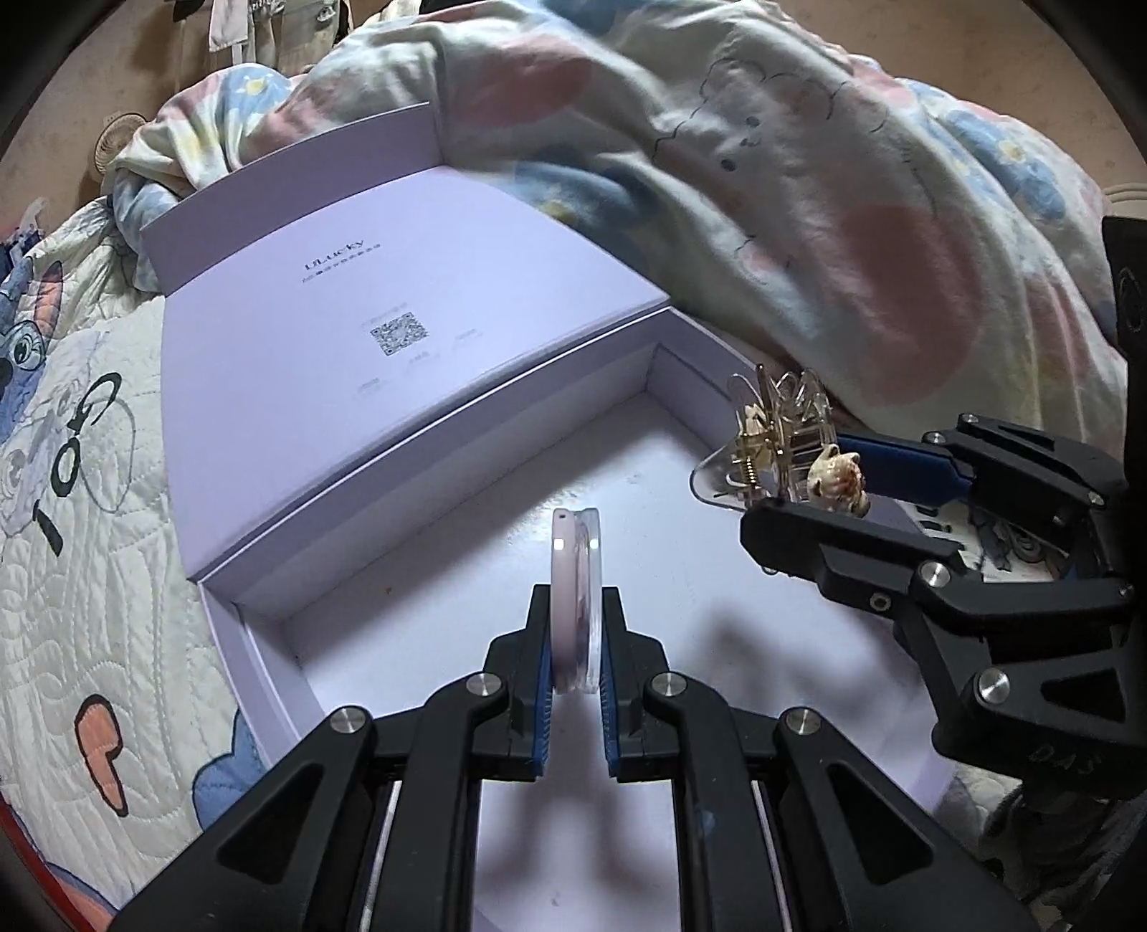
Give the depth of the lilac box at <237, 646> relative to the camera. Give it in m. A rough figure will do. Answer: 0.11 m
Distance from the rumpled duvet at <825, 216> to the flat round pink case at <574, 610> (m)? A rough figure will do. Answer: 0.25 m
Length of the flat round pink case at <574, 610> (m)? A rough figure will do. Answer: 0.04 m
